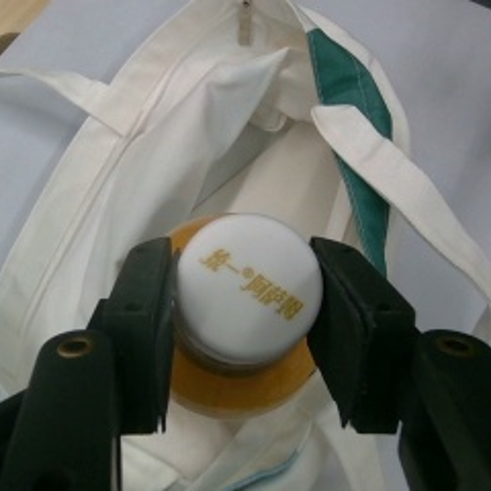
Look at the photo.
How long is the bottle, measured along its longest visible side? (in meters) 0.047 m
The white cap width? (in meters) 0.030 m
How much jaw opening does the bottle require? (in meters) 0.029 m
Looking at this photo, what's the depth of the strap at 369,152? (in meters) 0.232 m
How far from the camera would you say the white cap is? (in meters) 0.093 m
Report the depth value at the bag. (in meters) 0.269 m
